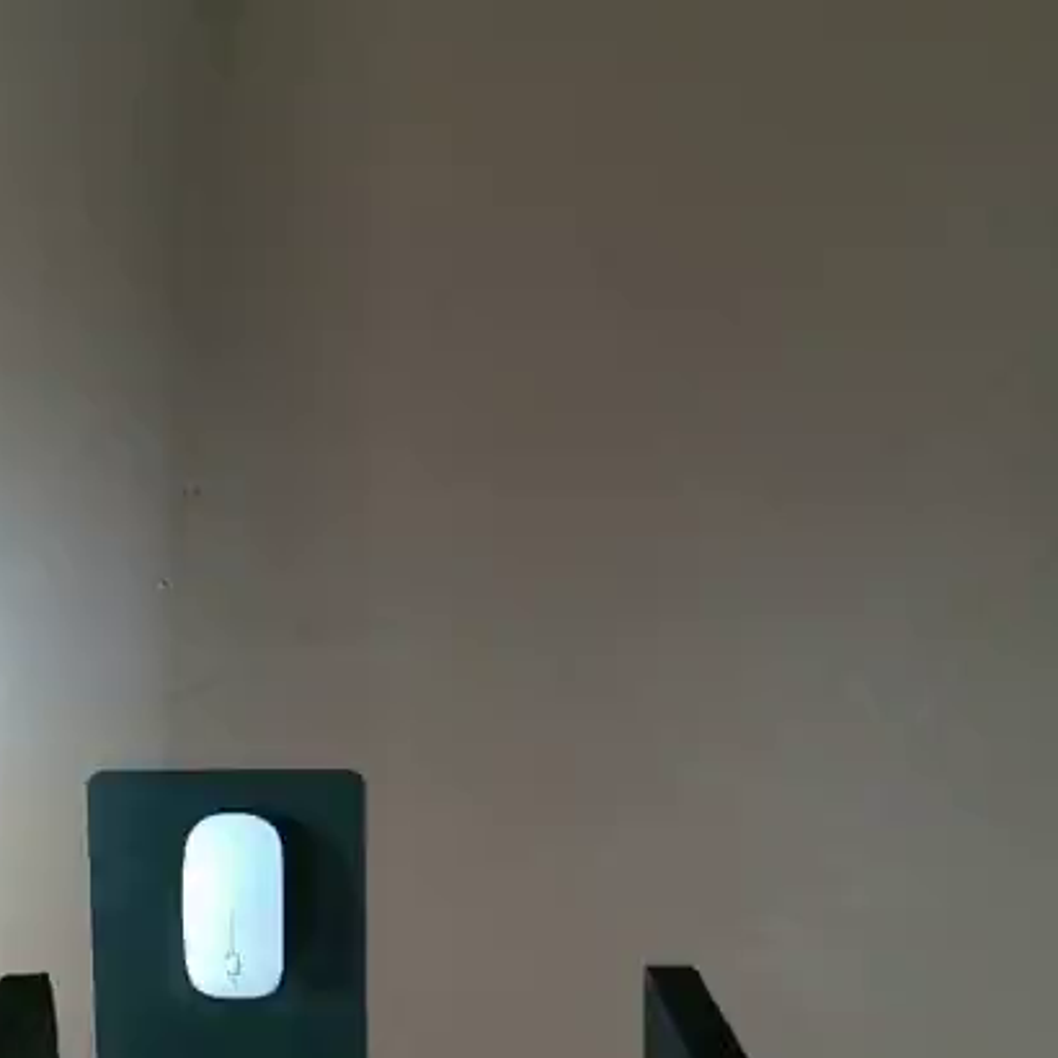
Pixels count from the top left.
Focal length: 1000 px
**Edge to edge, how wide is the mouse? (in centimetres) Tell me briefly.**
Measured across, the mouse comes to 5.8 cm.

**How long is the mouse physically? (in centimetres) Tell me briefly.**
In real life, the mouse is about 10.7 cm long.

**For this image, determine the depth of the mouse. (in centimetres) Tell me briefly.**
The mouse has a depth from the camera of 56.5 cm.

